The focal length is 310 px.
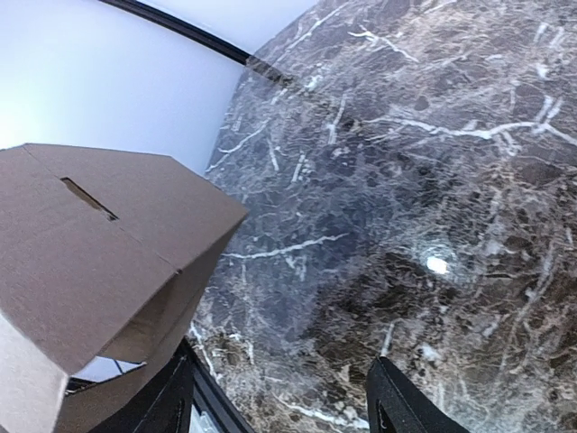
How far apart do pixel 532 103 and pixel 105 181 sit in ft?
0.872

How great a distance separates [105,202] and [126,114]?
0.704 meters

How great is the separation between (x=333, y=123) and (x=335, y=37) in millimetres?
174

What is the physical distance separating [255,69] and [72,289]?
0.729 m

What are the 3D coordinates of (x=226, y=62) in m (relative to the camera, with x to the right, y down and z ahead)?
(-0.157, -0.454, 0.822)

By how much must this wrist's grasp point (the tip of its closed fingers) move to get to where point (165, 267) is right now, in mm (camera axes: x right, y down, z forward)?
(-39, -35, 5)

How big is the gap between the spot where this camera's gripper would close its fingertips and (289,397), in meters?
0.218

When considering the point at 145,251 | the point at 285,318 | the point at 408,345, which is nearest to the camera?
the point at 145,251

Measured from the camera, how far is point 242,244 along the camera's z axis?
0.458 m

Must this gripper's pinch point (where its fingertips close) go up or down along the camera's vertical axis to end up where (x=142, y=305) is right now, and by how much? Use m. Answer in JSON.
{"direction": "up", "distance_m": 0.028}

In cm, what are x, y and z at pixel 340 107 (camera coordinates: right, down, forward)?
(7.2, -13.1, 35.1)

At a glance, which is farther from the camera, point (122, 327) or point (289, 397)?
point (289, 397)

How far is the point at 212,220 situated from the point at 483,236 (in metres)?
0.173

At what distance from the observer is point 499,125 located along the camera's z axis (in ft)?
0.583

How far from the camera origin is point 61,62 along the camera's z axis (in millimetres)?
580

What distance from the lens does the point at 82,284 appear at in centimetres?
6.8

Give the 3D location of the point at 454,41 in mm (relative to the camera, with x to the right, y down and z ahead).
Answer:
(163, -164, 225)

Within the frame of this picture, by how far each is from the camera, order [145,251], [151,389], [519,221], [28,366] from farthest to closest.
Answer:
1. [519,221]
2. [145,251]
3. [151,389]
4. [28,366]

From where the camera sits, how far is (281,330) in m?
0.317

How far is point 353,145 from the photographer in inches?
12.20

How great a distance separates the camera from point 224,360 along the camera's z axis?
1.296 feet

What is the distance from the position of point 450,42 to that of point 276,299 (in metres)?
0.326

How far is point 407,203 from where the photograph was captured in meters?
0.234

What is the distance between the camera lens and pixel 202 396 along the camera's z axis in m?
0.419

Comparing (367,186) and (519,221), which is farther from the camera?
(367,186)

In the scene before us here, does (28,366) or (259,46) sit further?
(259,46)

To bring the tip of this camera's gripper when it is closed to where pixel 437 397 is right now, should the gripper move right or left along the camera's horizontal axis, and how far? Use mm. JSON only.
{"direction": "right", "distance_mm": 102}
